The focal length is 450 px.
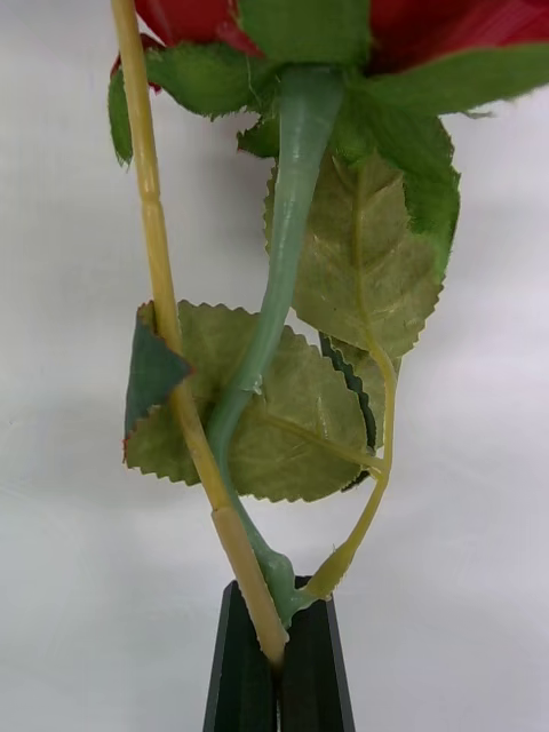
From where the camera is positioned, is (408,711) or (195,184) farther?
(408,711)

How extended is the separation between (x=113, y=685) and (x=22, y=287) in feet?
0.392

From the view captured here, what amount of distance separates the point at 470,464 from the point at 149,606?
0.104 m

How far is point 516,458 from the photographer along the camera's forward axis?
0.443 ft

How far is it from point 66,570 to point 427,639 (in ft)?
0.371

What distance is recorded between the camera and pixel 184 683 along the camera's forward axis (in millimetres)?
136

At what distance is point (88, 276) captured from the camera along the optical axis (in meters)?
0.116

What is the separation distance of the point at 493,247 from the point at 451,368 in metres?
0.036

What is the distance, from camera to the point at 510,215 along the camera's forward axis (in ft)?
0.405

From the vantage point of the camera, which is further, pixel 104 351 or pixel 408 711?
pixel 408 711

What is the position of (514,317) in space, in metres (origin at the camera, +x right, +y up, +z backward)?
(0.070, 0.014, -0.128)

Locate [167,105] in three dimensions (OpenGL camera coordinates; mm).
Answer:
(-25, 65, -111)

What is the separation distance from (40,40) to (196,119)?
0.040 m

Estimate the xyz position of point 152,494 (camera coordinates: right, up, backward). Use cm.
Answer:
(-3.3, -3.6, -12.6)

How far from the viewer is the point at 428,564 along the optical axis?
0.138m

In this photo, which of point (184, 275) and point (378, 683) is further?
point (378, 683)

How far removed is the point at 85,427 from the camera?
0.399 feet

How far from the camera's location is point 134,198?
114 mm

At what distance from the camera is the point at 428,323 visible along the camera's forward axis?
126mm

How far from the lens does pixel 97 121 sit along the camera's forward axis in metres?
0.110

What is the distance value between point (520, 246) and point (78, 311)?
0.401ft
